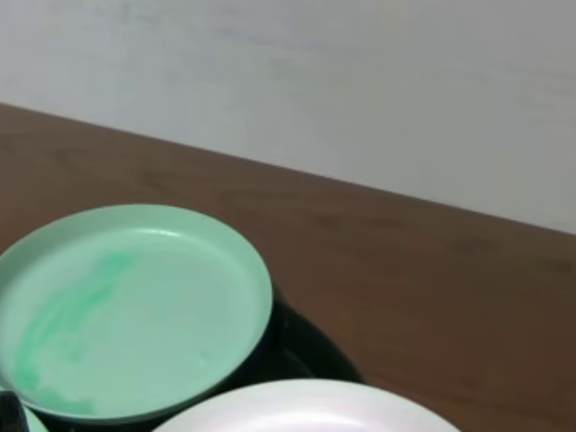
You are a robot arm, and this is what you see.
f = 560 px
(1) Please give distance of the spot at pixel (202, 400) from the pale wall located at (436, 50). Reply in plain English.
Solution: The distance from the spot at pixel (202, 400) to the pale wall located at (436, 50) is 16.1 inches.
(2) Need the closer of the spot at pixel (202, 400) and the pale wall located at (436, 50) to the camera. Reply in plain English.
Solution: Comparing the spot at pixel (202, 400) and the pale wall located at (436, 50), the smaller distance from the camera belongs to the spot at pixel (202, 400).
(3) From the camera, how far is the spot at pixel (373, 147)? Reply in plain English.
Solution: The camera depth at the spot at pixel (373, 147) is 23.9 inches.
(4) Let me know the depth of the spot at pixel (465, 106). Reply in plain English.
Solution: The spot at pixel (465, 106) appears at a camera distance of 22.0 inches.
